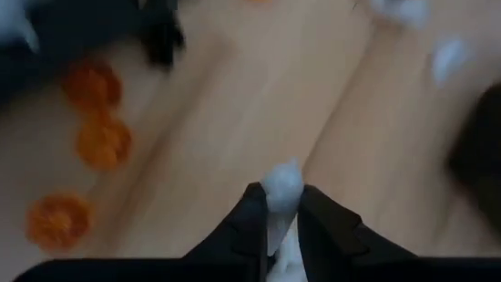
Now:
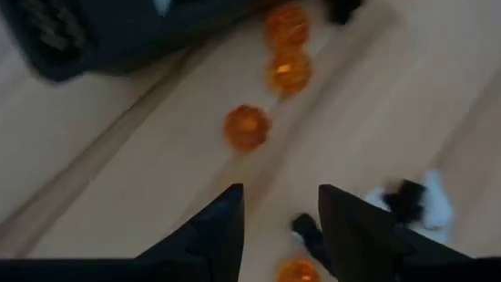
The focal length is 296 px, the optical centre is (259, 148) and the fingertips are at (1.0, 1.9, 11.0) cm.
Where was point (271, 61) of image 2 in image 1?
[80, 131]
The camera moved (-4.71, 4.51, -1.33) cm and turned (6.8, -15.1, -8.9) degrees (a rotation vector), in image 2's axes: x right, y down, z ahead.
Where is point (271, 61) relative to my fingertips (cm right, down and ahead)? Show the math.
Same point in image 1: (80, 131)
Lens distortion: small
Corrected for the turn = (80, 131) rotated by (-6.8, 15.1, 8.9) degrees = (176, 147)
Disparity in x = 176 - 271 = -95 px
Pixels from centre = 176 - 259 = -83 px
Depth = (focal length × move right - pixels from centre × move ahead) / disparity = (296 × (-4.71) - (-83) × (-1.33)) / (-95) = (-1394.16 - 110.39) / (-95) = -1504.55 / (-95) = 15.8 cm
Right of the camera = (x - centre x) × depth / focal length = (271 - 259) × 15.8 / 296 = 0.6 cm
Down from the camera = (y - centre y) × depth / focal length = (61 - 148) × 15.8 / 296 = -4.6 cm
From the fingertips = (right, down, depth) - fingertips = (0.6, -4.6, 15.8) - (1.0, 1.9, 11.0) = (-0.4, -6.5, 4.8) cm
If I closed now, would that point be between the fingertips? no
